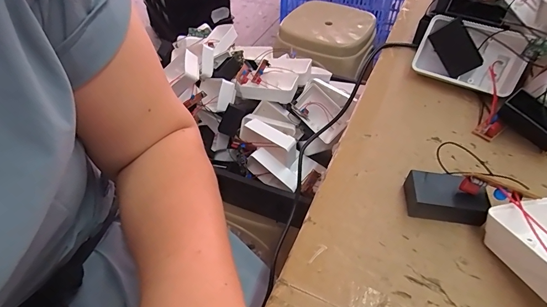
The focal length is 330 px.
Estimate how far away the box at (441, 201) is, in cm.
22.8
